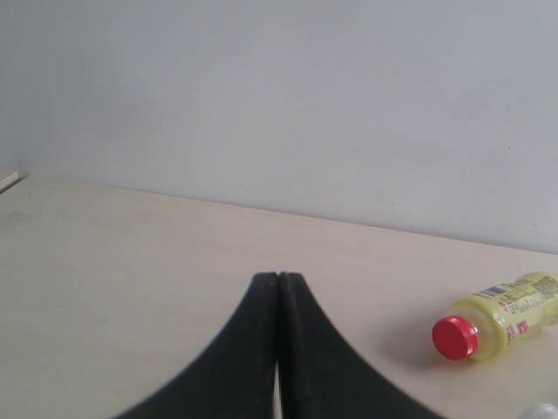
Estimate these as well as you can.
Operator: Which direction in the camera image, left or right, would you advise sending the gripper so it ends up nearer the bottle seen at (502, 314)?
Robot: Right.
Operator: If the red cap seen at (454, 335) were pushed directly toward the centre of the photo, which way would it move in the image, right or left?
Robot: Left.
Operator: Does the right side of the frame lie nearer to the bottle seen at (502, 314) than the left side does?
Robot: Yes.
